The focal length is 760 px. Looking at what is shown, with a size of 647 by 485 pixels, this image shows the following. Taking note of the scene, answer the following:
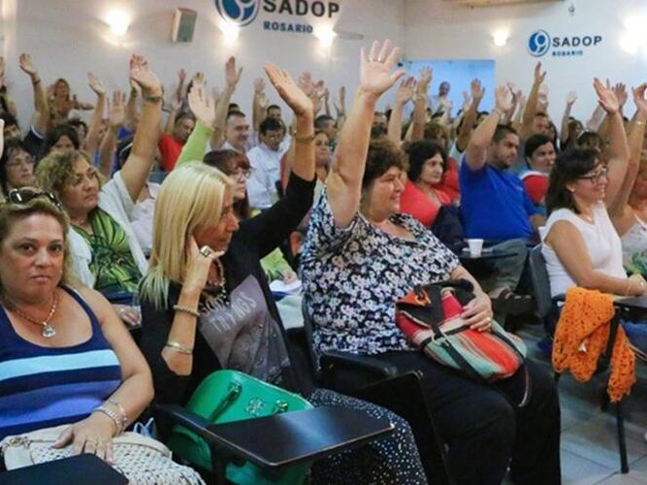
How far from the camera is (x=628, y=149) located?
4.03m

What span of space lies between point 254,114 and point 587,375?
6414 mm

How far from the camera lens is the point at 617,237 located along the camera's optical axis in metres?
3.75

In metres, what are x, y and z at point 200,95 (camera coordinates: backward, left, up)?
(-3.76, 0.61, 0.73)

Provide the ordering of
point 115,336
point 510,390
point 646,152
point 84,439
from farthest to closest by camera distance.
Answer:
point 646,152, point 510,390, point 115,336, point 84,439

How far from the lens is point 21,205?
1963mm

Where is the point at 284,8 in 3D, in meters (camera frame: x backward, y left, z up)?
(-10.51, 0.54, 3.25)

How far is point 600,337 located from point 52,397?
7.56 ft

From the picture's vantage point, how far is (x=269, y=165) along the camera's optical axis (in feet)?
23.5

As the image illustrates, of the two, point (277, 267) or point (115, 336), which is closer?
point (115, 336)

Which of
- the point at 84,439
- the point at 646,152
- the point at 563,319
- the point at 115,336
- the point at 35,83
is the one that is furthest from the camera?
the point at 35,83

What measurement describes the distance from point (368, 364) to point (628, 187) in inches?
90.9

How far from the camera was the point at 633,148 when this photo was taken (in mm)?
4191

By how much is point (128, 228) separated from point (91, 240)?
0.22 metres

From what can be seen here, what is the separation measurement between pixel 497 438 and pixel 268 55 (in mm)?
8642

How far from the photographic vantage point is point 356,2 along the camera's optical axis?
36.9 ft

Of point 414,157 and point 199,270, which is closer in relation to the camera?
point 199,270

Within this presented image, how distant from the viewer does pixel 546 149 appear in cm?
563

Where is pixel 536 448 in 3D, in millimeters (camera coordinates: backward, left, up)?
(-2766, -781, -755)

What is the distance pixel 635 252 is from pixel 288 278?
2025 millimetres

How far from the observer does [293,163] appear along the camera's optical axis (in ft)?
9.08

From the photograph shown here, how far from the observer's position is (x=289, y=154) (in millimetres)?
5045
